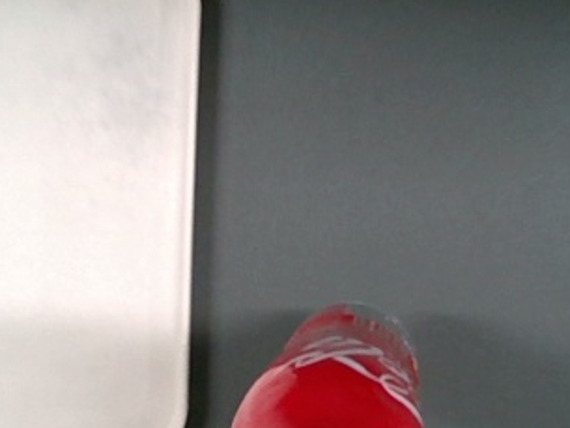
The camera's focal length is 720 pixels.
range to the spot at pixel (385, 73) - 14 inches
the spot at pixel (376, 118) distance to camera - 14 inches
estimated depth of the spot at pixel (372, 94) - 14 inches
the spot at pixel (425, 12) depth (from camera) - 14 inches
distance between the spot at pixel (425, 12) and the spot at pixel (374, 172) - 3 inches
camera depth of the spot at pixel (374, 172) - 14 inches
